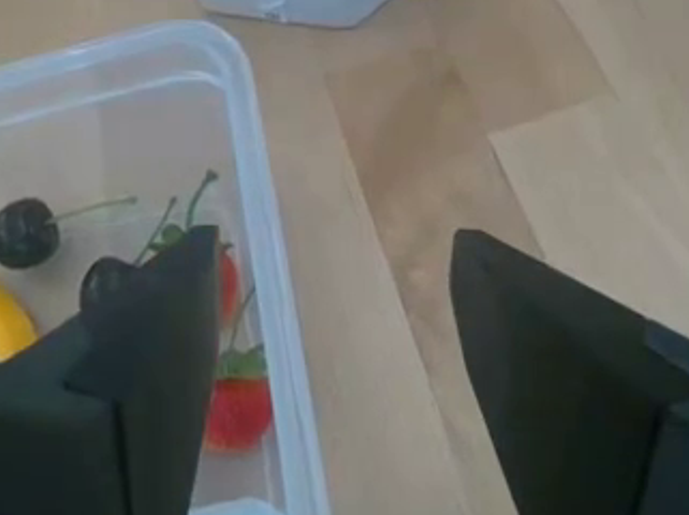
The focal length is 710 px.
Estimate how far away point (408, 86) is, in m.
0.260
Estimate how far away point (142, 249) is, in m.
0.249
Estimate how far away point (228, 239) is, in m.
0.243
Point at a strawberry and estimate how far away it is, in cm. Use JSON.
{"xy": [239, 408], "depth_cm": 20.0}
